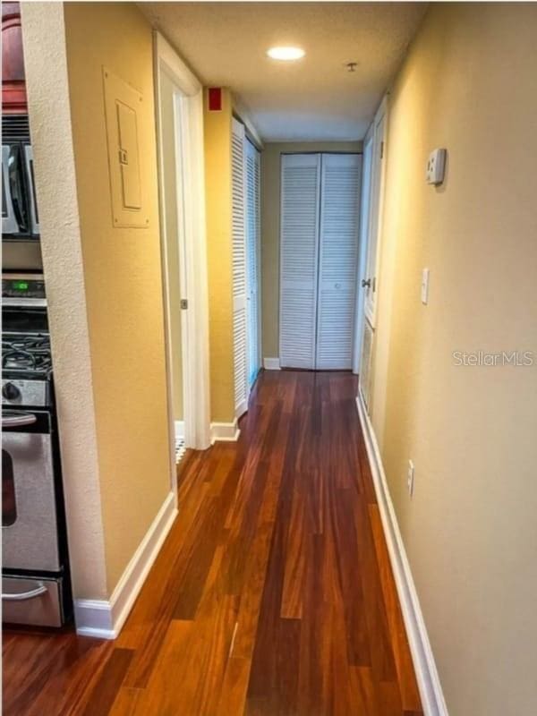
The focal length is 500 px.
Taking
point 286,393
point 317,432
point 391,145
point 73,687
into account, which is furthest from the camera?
point 286,393

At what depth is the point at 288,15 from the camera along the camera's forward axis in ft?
6.01

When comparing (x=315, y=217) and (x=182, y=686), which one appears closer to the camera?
(x=182, y=686)

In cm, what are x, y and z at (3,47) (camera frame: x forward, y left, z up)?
(142, 76, 89)

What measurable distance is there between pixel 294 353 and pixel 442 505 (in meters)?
3.66

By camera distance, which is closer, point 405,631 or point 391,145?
point 405,631

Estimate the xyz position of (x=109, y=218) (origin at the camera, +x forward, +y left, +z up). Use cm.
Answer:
(163, 52, 46)

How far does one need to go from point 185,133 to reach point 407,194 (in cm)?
134

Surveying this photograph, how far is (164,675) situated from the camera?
159 cm

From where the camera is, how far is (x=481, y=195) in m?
1.22

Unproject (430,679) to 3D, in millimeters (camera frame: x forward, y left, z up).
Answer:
(1464, -478, -947)

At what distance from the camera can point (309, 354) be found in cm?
506

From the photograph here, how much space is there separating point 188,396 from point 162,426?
94 centimetres

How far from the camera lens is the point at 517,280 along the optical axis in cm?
98

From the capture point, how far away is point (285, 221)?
4.79 metres

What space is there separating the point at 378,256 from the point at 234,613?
223cm

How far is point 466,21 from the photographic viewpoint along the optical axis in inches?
52.5

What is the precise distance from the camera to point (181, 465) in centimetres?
302

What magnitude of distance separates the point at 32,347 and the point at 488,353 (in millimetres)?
1412

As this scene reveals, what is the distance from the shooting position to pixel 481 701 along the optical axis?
1.08 meters

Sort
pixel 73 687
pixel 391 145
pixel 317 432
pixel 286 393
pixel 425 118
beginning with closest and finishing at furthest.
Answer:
pixel 73 687 → pixel 425 118 → pixel 391 145 → pixel 317 432 → pixel 286 393

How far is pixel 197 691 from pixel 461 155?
5.82 ft

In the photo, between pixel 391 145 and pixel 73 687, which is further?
pixel 391 145
